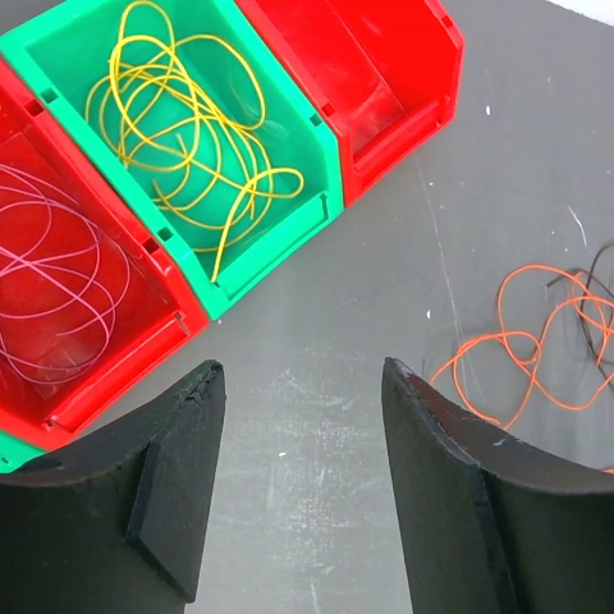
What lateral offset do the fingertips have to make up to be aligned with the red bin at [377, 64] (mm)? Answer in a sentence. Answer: Centering the tool tip on the red bin at [377, 64] calls for a sideways translation of 59 mm to the right.
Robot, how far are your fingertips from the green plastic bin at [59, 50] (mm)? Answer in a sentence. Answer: Distance from the claw tips to the green plastic bin at [59, 50] is estimated at 238 mm.
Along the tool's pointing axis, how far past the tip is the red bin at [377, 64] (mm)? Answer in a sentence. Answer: Measured along the approach axis, the fingertips are short of the red bin at [377, 64] by 317 mm.
